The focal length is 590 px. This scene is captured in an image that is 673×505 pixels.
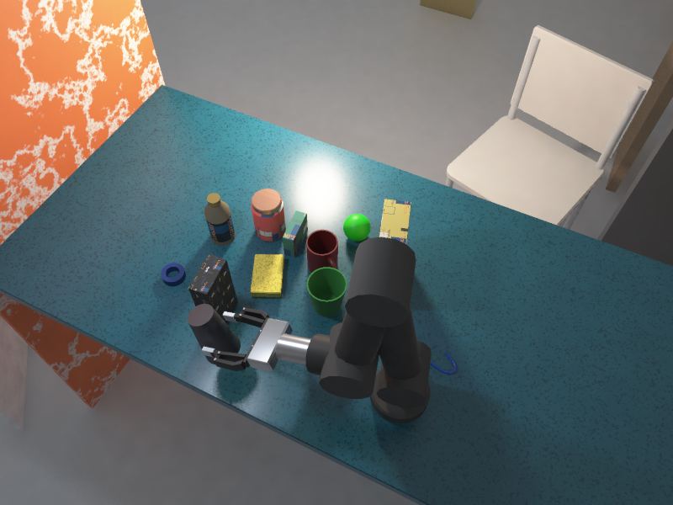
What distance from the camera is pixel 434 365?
124.4cm

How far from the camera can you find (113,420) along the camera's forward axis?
6.760 ft

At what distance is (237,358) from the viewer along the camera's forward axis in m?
1.073

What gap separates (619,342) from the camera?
128.3 cm

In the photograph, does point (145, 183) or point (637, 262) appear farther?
point (145, 183)

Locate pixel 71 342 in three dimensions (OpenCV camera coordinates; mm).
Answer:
(-826, 282, 1830)

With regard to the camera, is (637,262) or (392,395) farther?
(637,262)

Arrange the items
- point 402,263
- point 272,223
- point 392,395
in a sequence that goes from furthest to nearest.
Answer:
point 272,223 > point 392,395 > point 402,263

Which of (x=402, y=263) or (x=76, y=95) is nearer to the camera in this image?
(x=402, y=263)

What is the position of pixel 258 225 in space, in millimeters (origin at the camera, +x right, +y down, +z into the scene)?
(-184, -63, 1388)

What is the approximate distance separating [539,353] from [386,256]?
598 millimetres

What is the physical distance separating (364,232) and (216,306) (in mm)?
396

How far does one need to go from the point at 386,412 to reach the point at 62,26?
44.42 inches

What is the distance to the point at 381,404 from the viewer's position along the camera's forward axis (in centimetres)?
116.5

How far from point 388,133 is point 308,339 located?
2005 millimetres

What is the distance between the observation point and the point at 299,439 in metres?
1.160

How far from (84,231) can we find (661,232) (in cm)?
174.7

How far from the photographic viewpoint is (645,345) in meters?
1.279

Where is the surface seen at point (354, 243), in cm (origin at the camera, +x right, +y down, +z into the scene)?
(4.4, -2.2, 143.1)

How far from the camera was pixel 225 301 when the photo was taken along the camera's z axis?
1.257m

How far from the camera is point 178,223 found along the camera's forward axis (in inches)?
57.65

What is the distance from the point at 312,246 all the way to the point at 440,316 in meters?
0.334

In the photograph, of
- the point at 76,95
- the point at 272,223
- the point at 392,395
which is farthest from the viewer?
the point at 76,95
